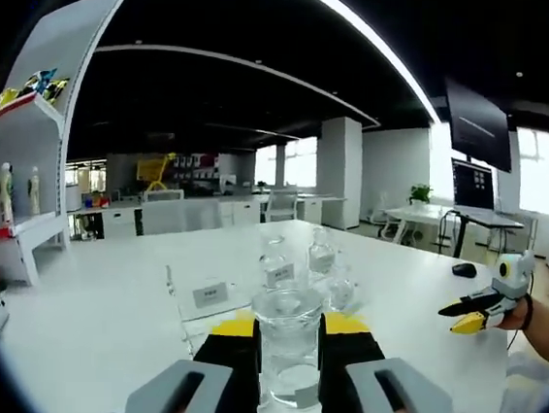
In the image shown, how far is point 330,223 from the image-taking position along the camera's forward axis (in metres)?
4.159

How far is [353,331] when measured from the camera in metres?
0.071

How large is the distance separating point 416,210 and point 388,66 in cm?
211.2

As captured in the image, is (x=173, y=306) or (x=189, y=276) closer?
(x=173, y=306)

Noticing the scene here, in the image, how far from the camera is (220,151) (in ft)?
17.751

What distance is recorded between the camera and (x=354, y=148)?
406.3cm

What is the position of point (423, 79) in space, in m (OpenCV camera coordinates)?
(2.279, -2.049, 2.110)

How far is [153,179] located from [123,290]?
7.161 ft

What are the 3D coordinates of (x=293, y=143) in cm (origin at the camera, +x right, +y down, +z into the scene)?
(51.3, -176.6, 554.6)

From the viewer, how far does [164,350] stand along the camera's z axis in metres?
0.222

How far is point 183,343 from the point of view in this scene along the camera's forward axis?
248 mm

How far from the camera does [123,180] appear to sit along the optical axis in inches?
157.99

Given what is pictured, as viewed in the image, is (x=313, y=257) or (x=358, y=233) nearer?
(x=313, y=257)

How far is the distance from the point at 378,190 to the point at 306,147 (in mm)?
2230

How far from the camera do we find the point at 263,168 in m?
5.614

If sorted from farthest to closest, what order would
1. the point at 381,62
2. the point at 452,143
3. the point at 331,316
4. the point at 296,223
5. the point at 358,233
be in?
the point at 358,233, the point at 381,62, the point at 296,223, the point at 452,143, the point at 331,316

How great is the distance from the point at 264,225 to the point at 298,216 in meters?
2.000
